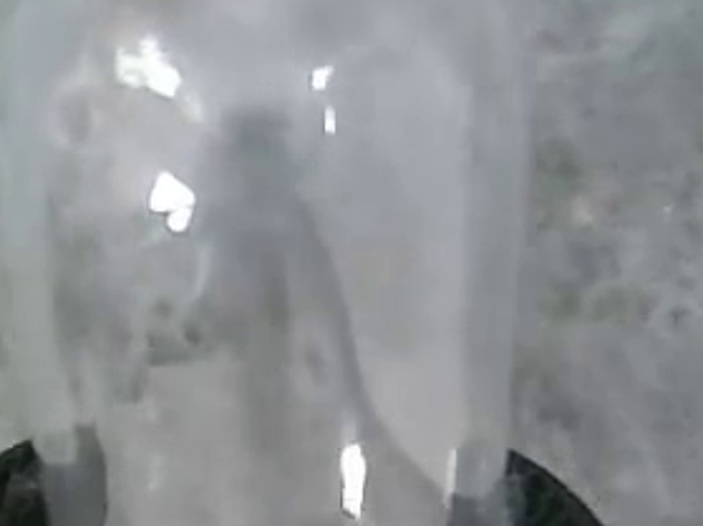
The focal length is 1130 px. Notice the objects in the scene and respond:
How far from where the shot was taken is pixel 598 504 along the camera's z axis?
13.9 centimetres

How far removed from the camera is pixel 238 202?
11.4 cm

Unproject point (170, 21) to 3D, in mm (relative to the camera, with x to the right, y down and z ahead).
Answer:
(-17, -23, 107)

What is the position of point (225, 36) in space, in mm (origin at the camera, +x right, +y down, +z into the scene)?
(-12, -21, 108)

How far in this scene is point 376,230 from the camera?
0.384 feet

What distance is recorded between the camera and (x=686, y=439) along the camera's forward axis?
5.33 inches

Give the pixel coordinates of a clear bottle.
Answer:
(255,187)

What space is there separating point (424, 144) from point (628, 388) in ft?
0.133

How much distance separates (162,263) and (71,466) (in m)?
0.028

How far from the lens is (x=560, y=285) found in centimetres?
12.7

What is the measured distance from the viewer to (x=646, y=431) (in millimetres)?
135

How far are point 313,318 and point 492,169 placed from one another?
24mm

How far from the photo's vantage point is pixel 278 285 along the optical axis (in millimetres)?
118

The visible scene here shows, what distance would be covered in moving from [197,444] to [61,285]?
0.078 ft

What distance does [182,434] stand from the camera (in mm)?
126
